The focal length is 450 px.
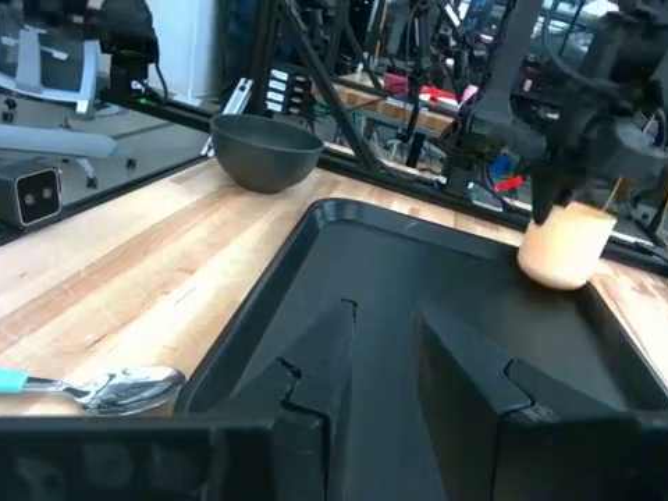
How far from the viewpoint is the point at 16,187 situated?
0.373 metres

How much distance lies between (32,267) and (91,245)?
54 mm

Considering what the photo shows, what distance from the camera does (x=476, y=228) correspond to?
0.689 m

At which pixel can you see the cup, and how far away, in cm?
(564, 244), 50.2 cm

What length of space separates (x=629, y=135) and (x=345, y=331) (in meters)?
0.436

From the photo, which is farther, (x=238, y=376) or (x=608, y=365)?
(x=608, y=365)

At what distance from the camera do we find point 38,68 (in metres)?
2.104

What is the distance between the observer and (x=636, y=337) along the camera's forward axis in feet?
1.620

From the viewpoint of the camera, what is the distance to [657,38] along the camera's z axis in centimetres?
37.6

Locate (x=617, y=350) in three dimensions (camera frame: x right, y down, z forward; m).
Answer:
(0.282, 0.099, 0.440)

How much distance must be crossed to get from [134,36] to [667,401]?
88.0cm

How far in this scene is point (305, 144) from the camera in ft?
2.132

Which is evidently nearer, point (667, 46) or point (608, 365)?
point (667, 46)

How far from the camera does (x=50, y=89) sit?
2.121 m

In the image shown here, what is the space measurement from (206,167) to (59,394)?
0.435m

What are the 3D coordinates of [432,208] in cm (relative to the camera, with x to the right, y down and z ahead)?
(15.8, -6.8, 72.7)

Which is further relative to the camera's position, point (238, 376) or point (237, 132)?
point (237, 132)

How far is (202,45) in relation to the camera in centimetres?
349.6
